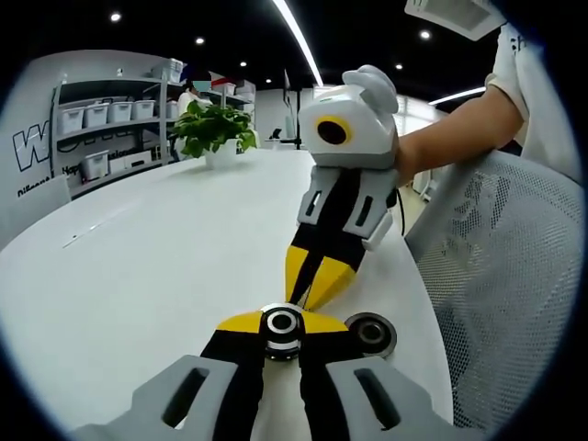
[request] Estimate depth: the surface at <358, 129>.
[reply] 11.7 cm
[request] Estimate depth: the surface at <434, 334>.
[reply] 11.1 cm
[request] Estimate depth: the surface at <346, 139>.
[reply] 12.7 cm
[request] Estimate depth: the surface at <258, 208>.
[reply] 35.9 cm
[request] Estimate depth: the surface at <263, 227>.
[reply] 28.9 cm
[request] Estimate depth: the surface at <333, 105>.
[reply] 11.1 cm
